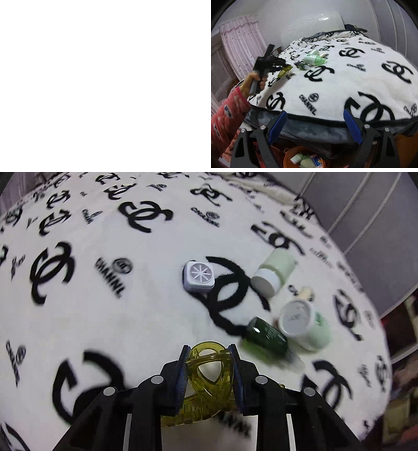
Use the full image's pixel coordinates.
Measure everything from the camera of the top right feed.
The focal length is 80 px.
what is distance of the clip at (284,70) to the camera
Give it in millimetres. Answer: 346
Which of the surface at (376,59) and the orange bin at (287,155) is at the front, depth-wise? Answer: surface at (376,59)
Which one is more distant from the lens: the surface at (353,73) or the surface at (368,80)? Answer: surface at (353,73)
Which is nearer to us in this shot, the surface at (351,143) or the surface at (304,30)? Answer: surface at (351,143)
